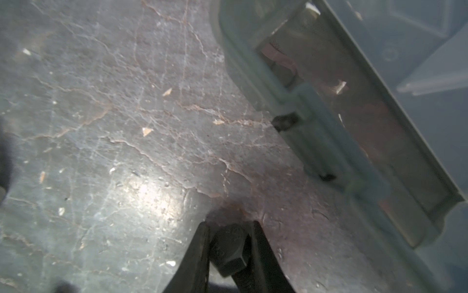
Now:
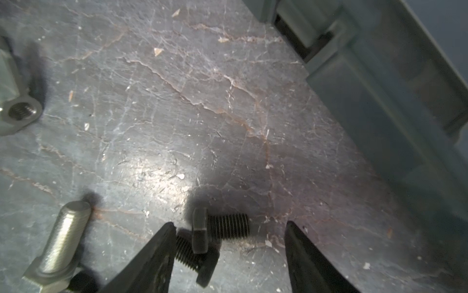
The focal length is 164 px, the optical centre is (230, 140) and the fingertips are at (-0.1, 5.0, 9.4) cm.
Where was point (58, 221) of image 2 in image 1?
out of view
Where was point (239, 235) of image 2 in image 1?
out of view
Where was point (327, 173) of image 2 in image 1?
[323, 256]
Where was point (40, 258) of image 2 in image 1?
out of view
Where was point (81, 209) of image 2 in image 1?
out of view
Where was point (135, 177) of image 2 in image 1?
[120, 266]
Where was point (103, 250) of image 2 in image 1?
out of view
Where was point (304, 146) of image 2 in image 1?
[301, 230]
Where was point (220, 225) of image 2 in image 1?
out of view
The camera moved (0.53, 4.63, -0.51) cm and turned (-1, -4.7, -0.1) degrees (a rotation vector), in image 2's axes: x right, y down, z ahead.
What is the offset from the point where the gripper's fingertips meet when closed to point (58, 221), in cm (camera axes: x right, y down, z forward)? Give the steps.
In image 1: out of view, so can't triangulate
Depth: about 10.2 cm
Right of the camera: about -10.7 cm
Down from the camera: about 4.8 cm
Offset = (right, down, depth) - fingertips = (-10.7, 4.8, 10.2) - (-0.1, 5.0, 9.4) = (-10.6, -0.2, 0.8) cm
If I closed now, would that point be between the fingertips? no
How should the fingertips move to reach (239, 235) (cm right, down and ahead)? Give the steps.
In image 1: out of view, so can't triangulate
Depth: about 10.0 cm
Right of the camera: about 0.6 cm
Down from the camera: about 5.4 cm
Offset = (right, down, depth) - fingertips = (0.6, 5.4, 10.0) - (-0.1, 5.0, 9.4) = (0.7, 0.4, 0.6) cm
If I closed now, would that point be between the fingertips? yes
